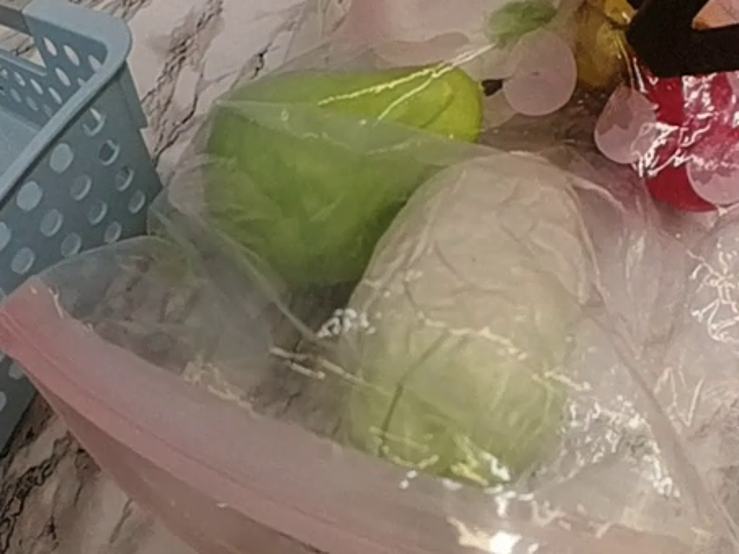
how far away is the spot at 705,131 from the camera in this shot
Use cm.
16.2 cm

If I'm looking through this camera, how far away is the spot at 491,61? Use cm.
16.0 cm

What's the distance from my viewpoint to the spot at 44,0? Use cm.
15.9 cm

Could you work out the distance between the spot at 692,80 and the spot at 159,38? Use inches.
10.0 in

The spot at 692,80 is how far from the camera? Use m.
0.159 m

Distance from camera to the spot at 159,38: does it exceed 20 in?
nope

